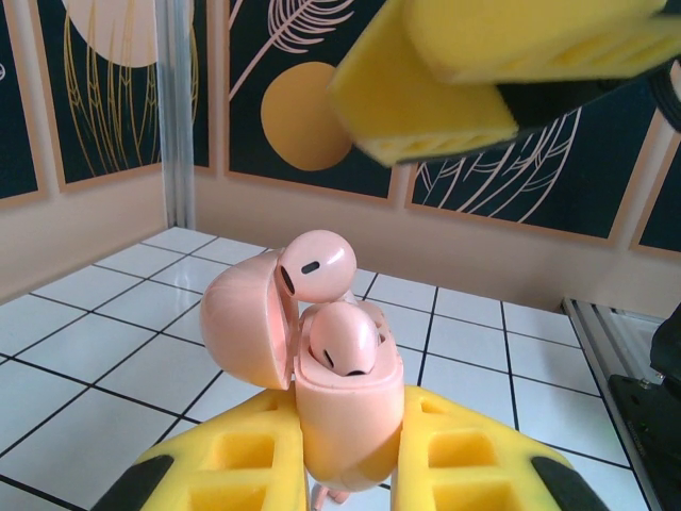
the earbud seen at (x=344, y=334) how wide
approximately 0.014 m

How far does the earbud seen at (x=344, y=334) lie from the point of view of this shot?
approximately 0.081 m

